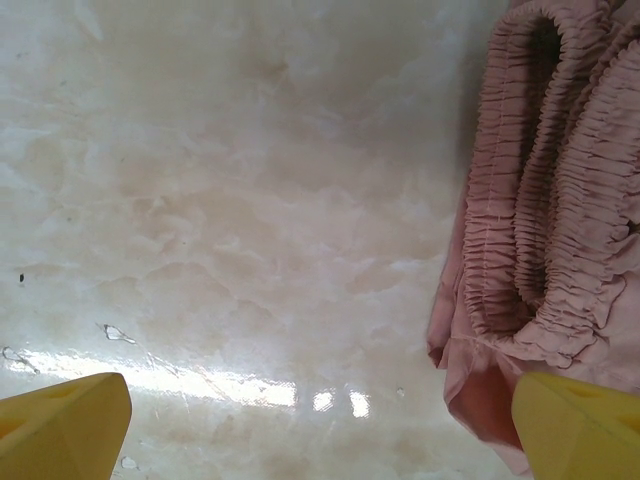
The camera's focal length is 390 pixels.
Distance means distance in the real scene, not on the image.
**Question:** How far from pixel (438,173) is pixel (56,163)?
**Answer:** 18.7 cm

**Question:** What's the z-distance of pixel (56,163) from the camera?
**Answer:** 18.6 cm

**Question:** What's the distance to pixel (443,378) from the camera position?
**Answer:** 21.5 cm

**Question:** Estimate depth: pixel (201,419).
**Answer:** 20.8 cm

**Question:** In terms of distance from the camera, does pixel (327,390) exceed pixel (480,130)?
**Answer:** Yes

**Question:** How far back from the lens is pixel (438,173)?
**Answer:** 20.0 cm

**Question:** Checking: how far is pixel (370,67) from my camera right now?
**Answer:** 19.1 cm

**Question:** Judging from the image, how far is pixel (201,419) from pixel (370,67)?
**Answer:** 20.0 cm

